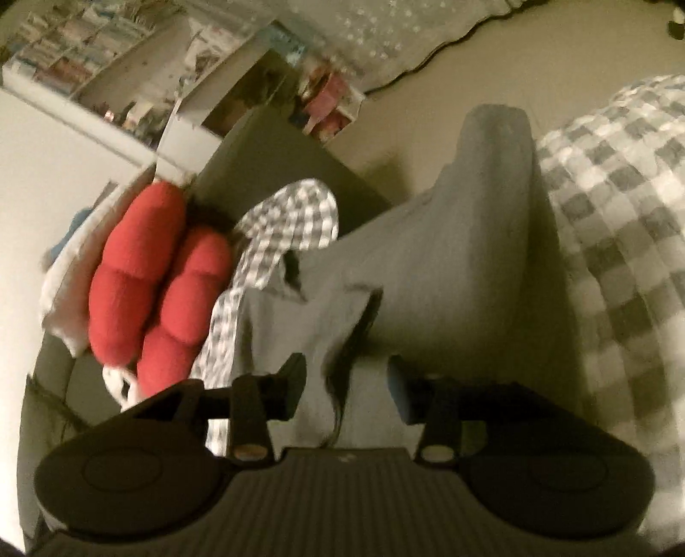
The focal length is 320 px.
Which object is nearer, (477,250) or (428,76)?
(477,250)

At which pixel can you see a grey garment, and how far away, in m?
(450, 256), 0.152 m

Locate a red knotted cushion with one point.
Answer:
(158, 274)

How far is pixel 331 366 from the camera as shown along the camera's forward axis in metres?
0.175

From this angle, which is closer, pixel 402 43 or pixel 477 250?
pixel 477 250

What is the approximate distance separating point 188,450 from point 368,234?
0.734 feet

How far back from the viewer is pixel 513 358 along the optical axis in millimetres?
113

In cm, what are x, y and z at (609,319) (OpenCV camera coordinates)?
(10.5, 1.4, 9.3)

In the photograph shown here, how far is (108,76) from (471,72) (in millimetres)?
1605

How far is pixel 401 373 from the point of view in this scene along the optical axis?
103 mm

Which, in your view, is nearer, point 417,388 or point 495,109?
point 417,388

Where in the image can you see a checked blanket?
[620,236]

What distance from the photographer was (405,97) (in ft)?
4.099

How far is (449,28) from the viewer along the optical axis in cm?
106.0

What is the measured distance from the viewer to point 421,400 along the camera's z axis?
0.087 m

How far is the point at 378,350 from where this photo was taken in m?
0.166

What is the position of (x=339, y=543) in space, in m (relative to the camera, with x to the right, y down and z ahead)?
(-0.001, 0.039, 0.037)

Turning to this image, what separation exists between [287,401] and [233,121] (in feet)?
4.890

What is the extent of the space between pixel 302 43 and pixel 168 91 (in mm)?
723

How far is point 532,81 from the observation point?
705 mm
